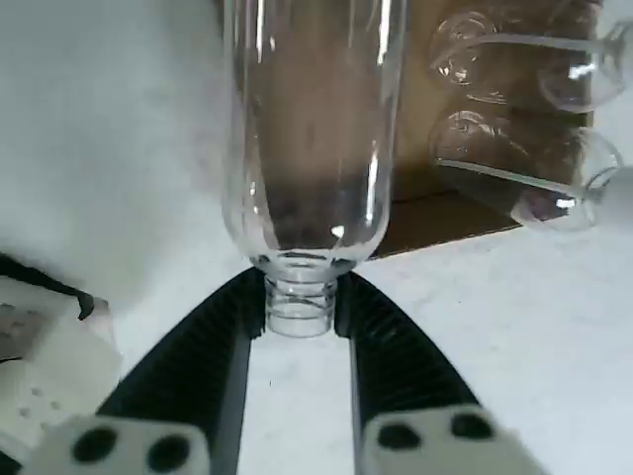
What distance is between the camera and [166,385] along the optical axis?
9.0 cm

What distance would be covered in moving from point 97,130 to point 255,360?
0.478ft

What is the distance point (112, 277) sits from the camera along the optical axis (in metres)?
0.227

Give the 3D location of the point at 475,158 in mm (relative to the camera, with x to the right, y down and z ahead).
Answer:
(78, -42, 236)

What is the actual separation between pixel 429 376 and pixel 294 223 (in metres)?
0.051

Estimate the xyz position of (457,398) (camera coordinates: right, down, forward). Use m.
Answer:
(0.026, 0.032, 0.089)

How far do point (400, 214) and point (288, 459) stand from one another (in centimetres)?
17.1

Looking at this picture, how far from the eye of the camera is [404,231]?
0.748 feet

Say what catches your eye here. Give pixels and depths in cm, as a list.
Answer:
- uncapped bottle (308, 148): 11.3 cm

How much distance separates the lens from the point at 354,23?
0.107 m

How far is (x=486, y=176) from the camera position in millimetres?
237

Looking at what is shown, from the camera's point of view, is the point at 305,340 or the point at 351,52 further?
the point at 305,340

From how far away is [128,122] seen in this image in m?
0.207

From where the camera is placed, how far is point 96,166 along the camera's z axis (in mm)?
210

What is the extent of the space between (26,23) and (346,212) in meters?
0.171

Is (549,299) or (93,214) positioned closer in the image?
(93,214)

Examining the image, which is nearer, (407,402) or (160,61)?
(407,402)

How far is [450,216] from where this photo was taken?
23.8 centimetres
